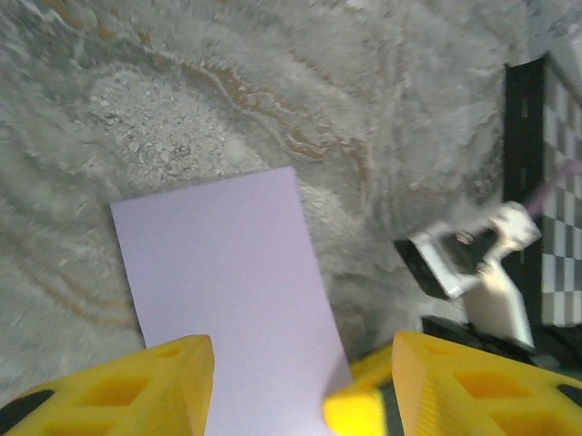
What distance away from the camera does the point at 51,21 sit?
0.13m

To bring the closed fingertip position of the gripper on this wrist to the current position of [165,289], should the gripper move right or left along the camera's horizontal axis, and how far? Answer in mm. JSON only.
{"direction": "left", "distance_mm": 57}

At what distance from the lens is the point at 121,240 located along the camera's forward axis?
0.463ft

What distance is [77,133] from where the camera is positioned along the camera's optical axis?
0.433ft

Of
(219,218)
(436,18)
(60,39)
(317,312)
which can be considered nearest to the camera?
(60,39)

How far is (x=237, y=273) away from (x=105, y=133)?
8.4 centimetres

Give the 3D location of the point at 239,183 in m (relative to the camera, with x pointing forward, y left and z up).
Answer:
(0.177, 0.028, 0.018)

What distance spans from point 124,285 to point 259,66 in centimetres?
12.6

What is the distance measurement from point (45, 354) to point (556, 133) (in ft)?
1.61

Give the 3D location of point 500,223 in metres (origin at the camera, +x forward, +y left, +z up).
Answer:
(0.177, -0.103, -0.003)

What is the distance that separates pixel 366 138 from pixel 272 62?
85 mm

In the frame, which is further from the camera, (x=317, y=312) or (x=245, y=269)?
(x=317, y=312)

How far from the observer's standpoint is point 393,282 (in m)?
0.26

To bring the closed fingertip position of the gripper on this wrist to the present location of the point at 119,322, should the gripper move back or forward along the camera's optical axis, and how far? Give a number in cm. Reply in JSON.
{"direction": "forward", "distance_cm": 4.7}

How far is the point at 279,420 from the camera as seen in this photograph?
0.18 meters

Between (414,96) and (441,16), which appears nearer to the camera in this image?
(414,96)

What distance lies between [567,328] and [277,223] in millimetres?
177

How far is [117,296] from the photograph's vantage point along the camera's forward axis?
0.14m

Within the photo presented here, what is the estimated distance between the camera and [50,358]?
4.92 inches

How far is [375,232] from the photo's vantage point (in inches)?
9.70

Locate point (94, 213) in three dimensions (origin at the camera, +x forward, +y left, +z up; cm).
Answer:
(13.5, 7.7, 0.2)

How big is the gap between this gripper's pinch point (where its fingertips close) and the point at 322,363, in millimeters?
119

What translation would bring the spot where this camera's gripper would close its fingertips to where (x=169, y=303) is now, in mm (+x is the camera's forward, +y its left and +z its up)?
(60, 55, -2)

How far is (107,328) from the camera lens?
137 millimetres

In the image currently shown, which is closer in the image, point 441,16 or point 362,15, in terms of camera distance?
point 362,15

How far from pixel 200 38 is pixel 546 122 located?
375 millimetres

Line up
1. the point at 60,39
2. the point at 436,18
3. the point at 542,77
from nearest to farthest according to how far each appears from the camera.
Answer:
the point at 60,39
the point at 436,18
the point at 542,77
